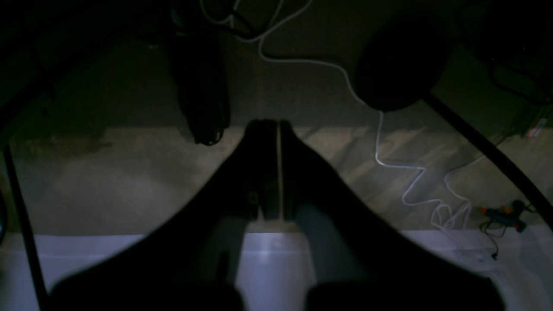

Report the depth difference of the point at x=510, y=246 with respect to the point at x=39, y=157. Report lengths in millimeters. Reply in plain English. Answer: With the point at x=39, y=157 set to zero depth, the point at x=510, y=246 sits at 316 millimeters.
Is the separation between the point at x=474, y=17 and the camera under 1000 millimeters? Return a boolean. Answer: True
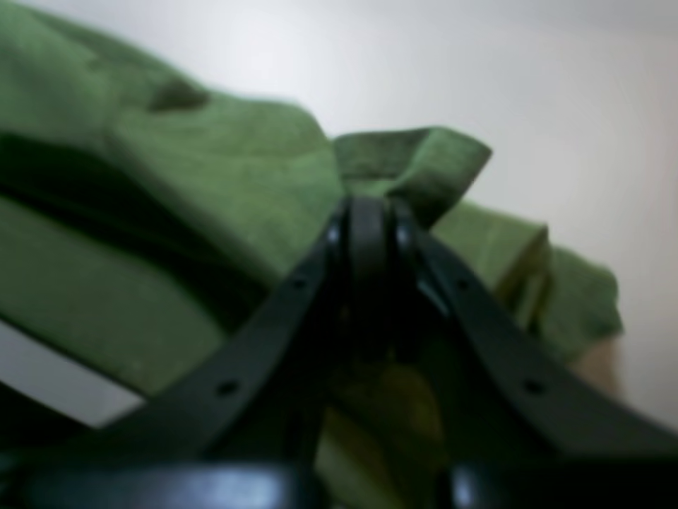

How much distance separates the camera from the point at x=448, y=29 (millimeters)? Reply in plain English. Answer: The distance between the lens and the point at x=448, y=29 is 238 millimeters.
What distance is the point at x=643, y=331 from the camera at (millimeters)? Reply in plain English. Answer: The distance from the camera to the point at x=643, y=331 is 197 millimeters.
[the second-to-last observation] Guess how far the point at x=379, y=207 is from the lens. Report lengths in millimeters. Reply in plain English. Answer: The distance from the camera to the point at x=379, y=207 is 973 millimeters.
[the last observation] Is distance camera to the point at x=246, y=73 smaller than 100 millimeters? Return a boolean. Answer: False
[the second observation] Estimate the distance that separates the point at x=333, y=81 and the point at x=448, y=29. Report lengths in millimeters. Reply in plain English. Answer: The vector from the point at x=333, y=81 to the point at x=448, y=29 has a length of 83 millimeters.
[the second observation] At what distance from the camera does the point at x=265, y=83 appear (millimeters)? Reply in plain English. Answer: The photo places the point at x=265, y=83 at a depth of 233 millimeters.
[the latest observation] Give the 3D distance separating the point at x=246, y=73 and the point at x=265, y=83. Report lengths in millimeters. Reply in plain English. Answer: Straight-line distance, the point at x=246, y=73 to the point at x=265, y=83: 13 millimeters.
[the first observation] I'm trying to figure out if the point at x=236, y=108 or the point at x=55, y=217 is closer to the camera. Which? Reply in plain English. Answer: Weighing the point at x=236, y=108 against the point at x=55, y=217 for camera distance, the nearer is the point at x=236, y=108.
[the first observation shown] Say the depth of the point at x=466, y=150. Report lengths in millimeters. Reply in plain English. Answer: Seen from the camera, the point at x=466, y=150 lies at a depth of 817 millimeters.
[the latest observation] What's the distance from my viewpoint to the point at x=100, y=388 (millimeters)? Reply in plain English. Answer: The scene depth at the point at x=100, y=388 is 195 millimeters.
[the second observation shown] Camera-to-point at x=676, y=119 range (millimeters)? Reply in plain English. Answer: The point at x=676, y=119 is at a depth of 221 millimeters.
